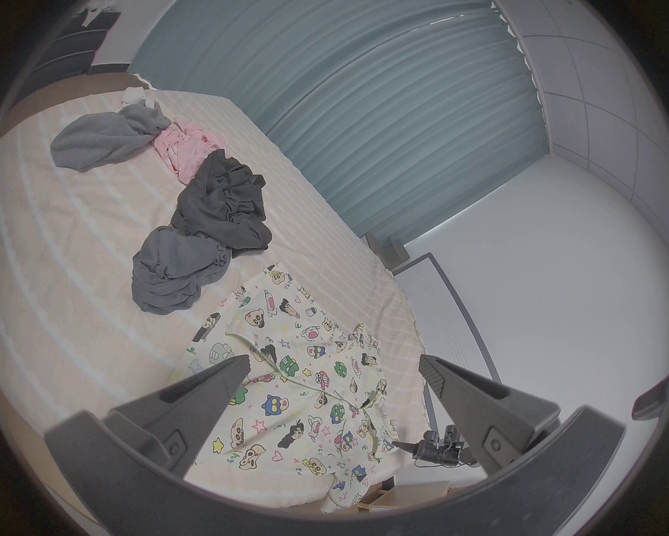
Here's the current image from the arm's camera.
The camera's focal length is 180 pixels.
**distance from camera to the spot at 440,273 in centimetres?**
138.2 centimeters.

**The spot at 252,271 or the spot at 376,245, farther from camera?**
The spot at 376,245.

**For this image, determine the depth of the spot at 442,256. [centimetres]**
148.2 centimeters.

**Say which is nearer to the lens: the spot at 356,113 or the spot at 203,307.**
The spot at 203,307.

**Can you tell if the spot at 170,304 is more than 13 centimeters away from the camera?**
Yes.

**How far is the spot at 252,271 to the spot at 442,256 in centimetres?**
159.6 centimeters.

